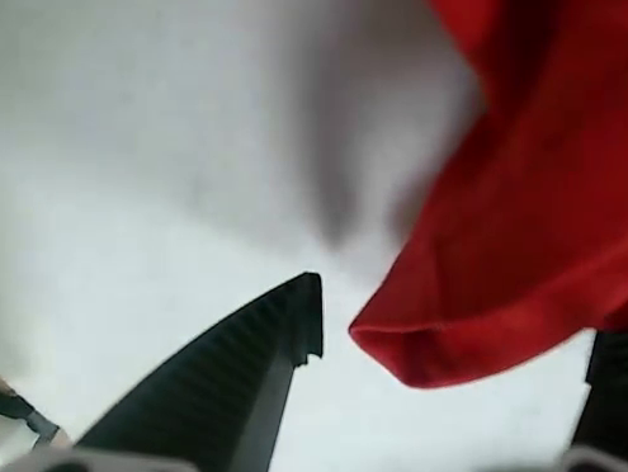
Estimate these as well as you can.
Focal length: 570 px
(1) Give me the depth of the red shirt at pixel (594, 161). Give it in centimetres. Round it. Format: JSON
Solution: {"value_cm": 9}
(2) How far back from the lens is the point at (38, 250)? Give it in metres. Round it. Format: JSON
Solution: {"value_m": 0.16}
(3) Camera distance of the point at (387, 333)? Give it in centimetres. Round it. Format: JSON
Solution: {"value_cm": 12}
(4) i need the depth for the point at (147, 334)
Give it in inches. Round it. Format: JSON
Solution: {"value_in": 7}
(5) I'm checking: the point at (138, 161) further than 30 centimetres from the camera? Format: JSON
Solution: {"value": false}
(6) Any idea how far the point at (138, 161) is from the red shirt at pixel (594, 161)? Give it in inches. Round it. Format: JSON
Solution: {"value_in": 4}
